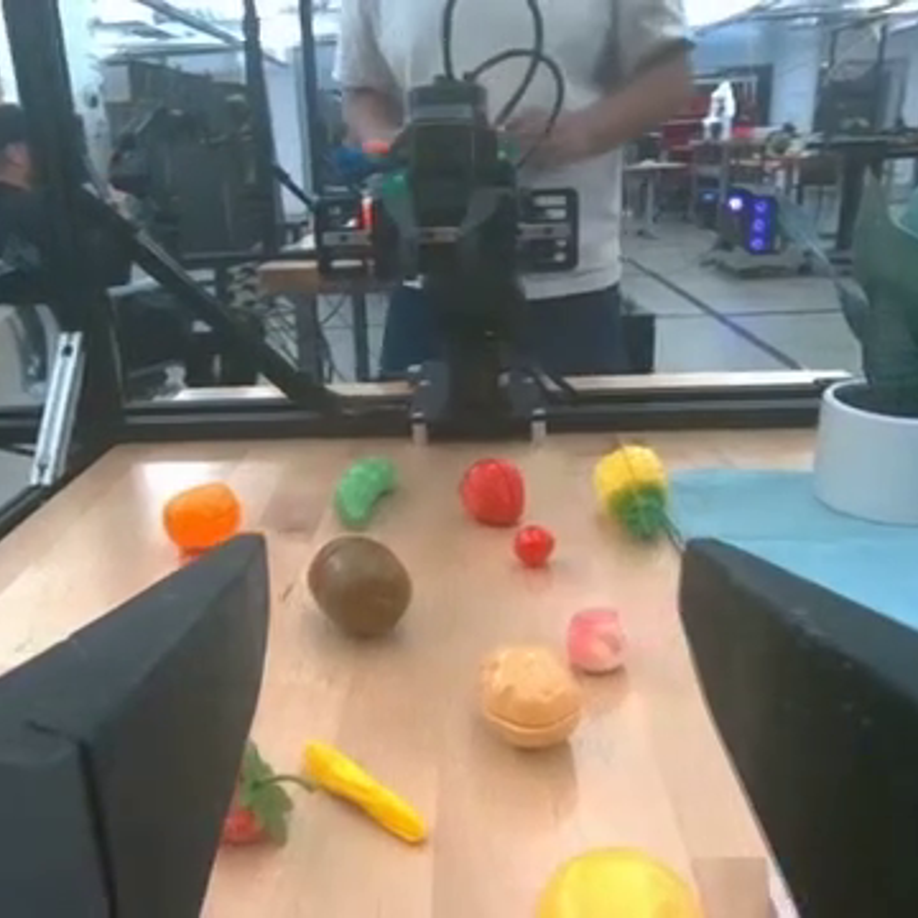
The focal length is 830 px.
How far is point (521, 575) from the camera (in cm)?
51.3
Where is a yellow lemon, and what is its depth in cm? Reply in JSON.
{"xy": [610, 883], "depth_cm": 24.6}
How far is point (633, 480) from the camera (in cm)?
55.4
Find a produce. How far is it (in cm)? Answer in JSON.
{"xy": [337, 776], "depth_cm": 34.4}
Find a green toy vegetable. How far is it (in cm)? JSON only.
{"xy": [365, 485], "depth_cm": 60.6}
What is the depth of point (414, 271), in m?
0.56
